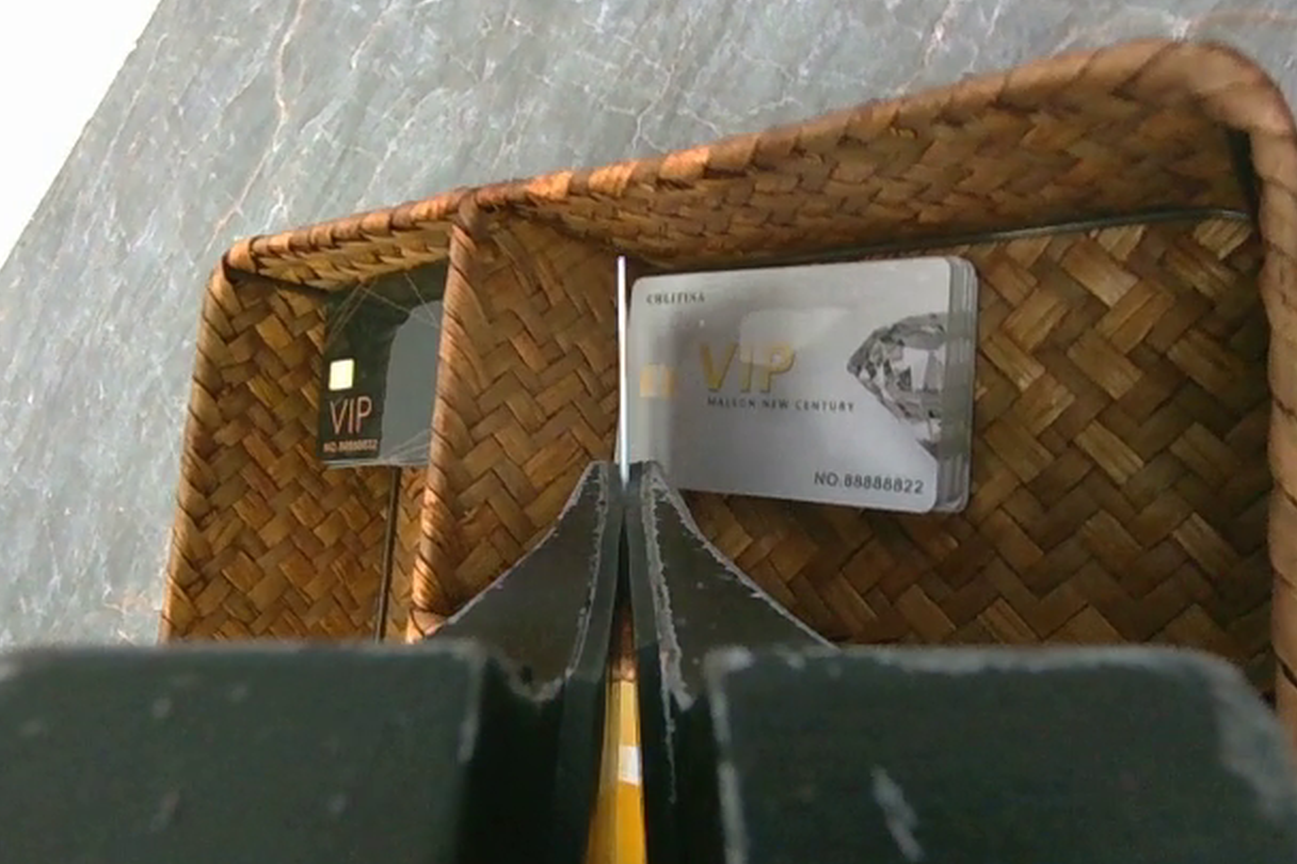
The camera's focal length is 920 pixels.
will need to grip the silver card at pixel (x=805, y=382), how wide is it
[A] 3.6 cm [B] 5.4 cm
[B] 5.4 cm
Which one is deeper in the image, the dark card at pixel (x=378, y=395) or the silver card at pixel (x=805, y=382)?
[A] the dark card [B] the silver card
[A] the dark card
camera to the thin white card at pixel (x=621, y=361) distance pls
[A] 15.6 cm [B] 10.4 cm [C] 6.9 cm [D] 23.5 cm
[D] 23.5 cm
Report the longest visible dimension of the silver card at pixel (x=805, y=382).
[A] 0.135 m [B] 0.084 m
[B] 0.084 m
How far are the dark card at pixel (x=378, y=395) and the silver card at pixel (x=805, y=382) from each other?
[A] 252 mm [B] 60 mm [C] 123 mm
[C] 123 mm
